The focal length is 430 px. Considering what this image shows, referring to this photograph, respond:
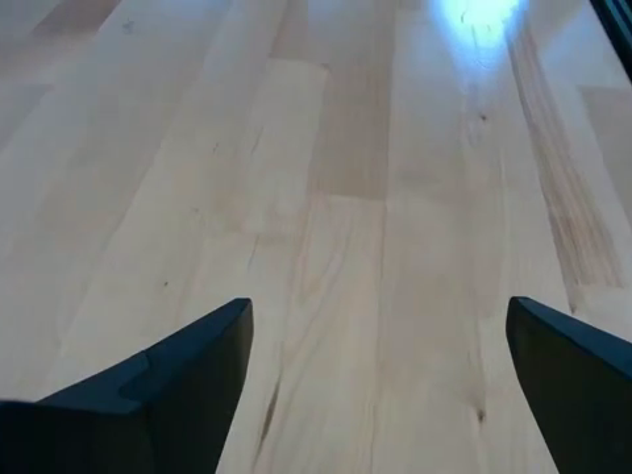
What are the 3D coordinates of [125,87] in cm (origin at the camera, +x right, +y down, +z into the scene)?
(-13.3, -10.4, 30.3)

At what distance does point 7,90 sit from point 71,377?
0.22m

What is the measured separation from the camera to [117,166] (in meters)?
0.26

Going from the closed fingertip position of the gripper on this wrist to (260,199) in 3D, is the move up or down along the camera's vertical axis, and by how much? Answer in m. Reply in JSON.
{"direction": "up", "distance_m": 0.042}

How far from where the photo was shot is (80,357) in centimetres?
19.1

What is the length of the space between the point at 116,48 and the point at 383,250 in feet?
0.86

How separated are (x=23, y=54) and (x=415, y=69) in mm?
293

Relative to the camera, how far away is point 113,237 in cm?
22.9

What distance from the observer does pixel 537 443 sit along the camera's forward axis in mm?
172

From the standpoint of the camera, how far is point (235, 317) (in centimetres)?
9.4

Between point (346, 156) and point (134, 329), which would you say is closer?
point (134, 329)

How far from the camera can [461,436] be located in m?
0.17

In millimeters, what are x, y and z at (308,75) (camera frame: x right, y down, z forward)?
(-5, -119, 316)

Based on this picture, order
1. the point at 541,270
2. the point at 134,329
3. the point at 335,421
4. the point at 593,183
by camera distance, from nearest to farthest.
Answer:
the point at 335,421 → the point at 134,329 → the point at 541,270 → the point at 593,183

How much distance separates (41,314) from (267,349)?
4.26 inches

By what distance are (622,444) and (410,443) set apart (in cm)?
11.9

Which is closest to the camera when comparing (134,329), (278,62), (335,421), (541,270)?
(335,421)

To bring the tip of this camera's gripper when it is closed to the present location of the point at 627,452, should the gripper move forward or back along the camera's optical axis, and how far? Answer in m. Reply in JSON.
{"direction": "back", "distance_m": 0.045}

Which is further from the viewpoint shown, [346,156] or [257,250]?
[346,156]

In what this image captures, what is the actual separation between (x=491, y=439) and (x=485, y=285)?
7.4cm

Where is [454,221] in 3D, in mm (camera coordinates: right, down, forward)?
(79, -9, 239)

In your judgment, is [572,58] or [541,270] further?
[572,58]

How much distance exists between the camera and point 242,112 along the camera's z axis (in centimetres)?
29.0

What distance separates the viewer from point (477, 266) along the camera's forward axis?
22.2cm

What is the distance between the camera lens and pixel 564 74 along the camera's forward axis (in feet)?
1.07

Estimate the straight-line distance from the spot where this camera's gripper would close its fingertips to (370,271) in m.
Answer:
0.11

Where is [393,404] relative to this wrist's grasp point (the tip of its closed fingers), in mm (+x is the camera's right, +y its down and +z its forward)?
(19, 52, 72)
